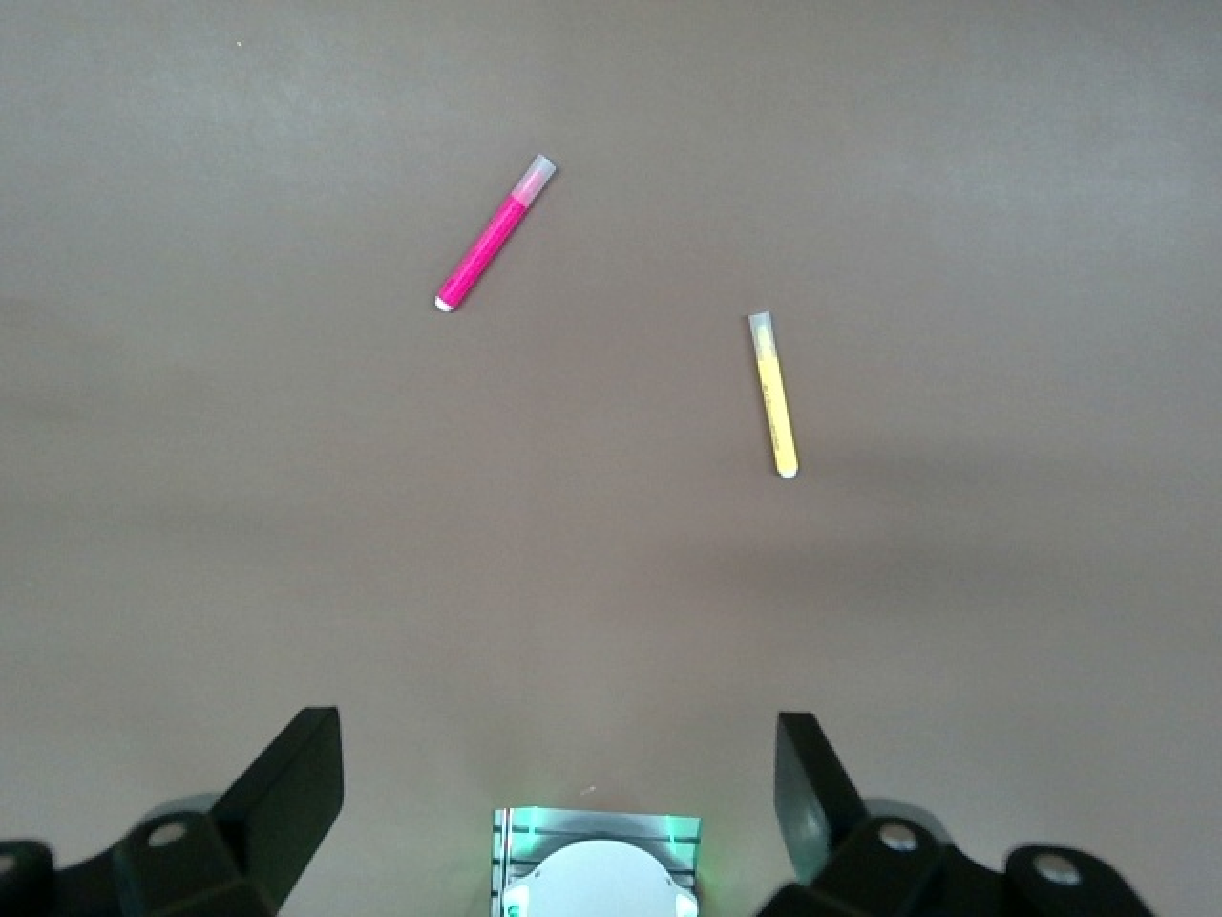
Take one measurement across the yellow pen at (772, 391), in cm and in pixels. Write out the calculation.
Physical span ≈ 13.2 cm
Edge pixels: (758, 315), (789, 478)
Apparent span = √((789 − 758)² + (478 − 315)²) = 166 px
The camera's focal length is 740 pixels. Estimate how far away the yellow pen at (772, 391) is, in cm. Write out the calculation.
Distance = focal length × physical span ÷ apparent span = 740 × 13.2 ÷ 166 = 58.8 cm
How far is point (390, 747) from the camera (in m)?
0.673
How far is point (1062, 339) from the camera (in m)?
0.574
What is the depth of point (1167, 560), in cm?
62.9
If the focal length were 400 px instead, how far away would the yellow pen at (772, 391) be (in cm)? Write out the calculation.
Distance = focal length × physical span ÷ apparent span = 400 × 13.2 ÷ 166 = 31.8 cm
